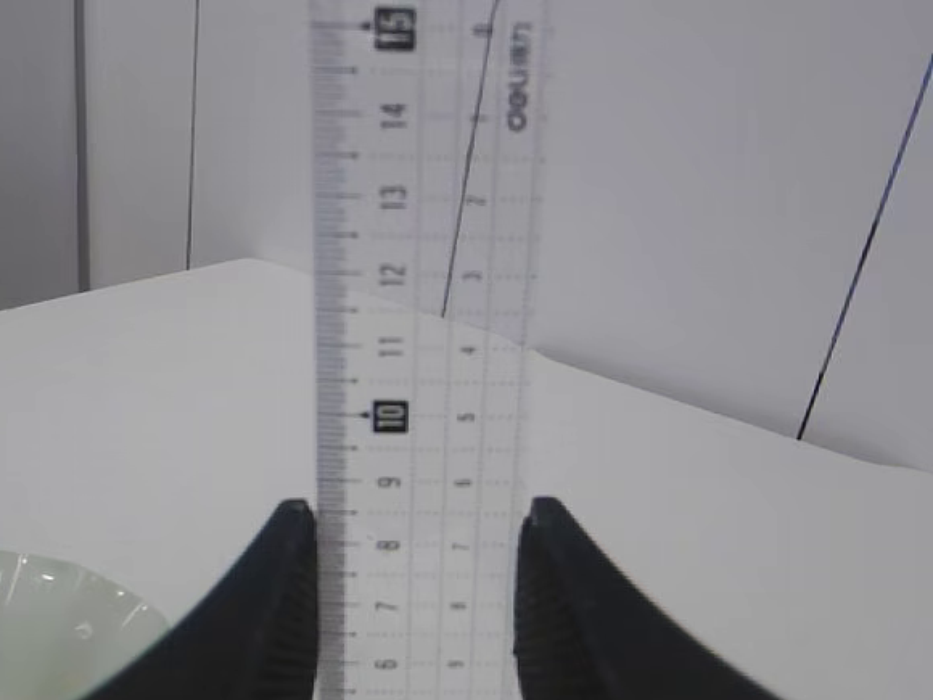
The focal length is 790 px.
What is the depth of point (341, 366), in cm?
10.7
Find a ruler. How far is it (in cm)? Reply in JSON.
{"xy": [427, 103], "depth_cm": 9.7}
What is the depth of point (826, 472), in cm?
69.9
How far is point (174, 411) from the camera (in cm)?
64.3
